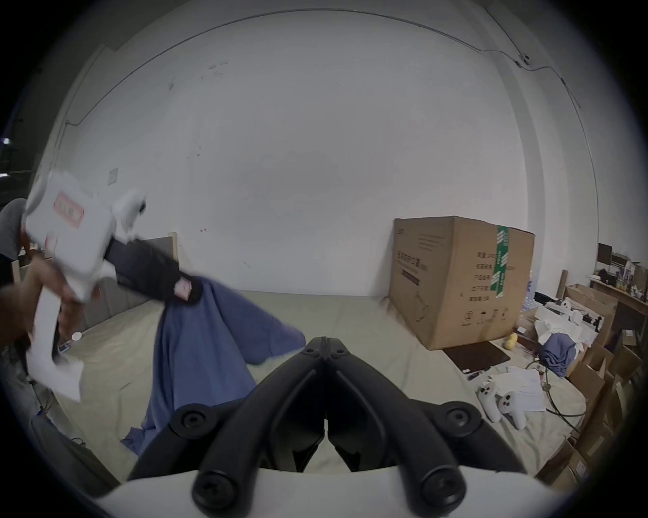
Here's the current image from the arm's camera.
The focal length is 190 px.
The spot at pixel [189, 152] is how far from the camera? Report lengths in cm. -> About 104.7 cm.
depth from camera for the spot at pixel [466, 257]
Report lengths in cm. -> About 54.0 cm.
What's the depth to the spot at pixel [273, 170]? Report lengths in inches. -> About 42.5 in.
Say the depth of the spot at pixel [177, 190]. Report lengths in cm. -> About 109.7 cm.
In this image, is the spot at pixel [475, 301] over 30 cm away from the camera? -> Yep.
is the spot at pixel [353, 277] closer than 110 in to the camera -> Yep.
